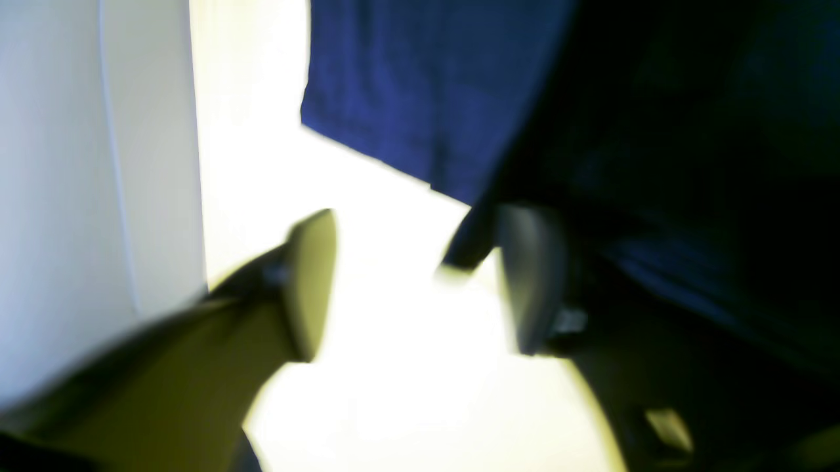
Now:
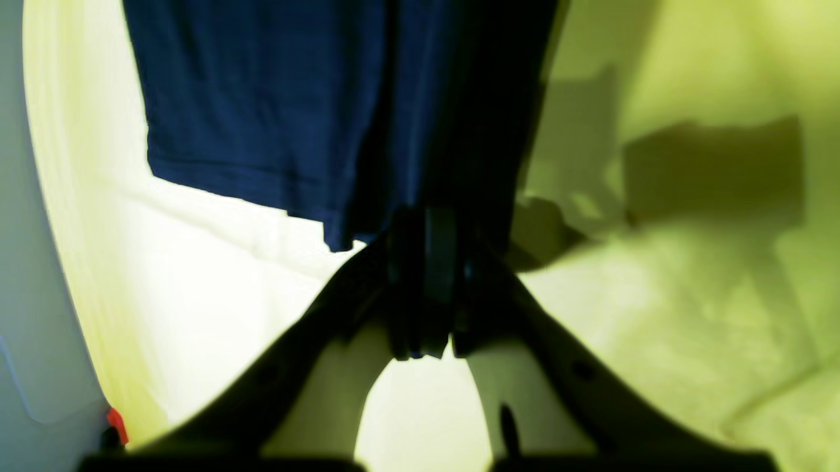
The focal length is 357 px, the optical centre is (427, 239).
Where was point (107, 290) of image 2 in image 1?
[230, 213]
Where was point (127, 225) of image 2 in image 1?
[262, 160]
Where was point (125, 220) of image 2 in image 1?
[261, 155]
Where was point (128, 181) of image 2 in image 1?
[273, 120]
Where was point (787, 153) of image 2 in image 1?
out of view
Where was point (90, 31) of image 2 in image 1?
out of view
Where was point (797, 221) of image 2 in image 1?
out of view
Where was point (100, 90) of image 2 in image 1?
[270, 31]
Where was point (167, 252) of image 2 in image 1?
[291, 192]
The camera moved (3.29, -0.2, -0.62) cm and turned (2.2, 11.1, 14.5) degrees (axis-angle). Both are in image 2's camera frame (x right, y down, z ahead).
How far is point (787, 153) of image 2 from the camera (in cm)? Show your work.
In image 1: out of view, so can't triangulate
Depth by eye ≈ 10.0 cm
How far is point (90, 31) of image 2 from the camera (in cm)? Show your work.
In image 1: out of view, so can't triangulate
Depth by eye ≈ 26.5 cm
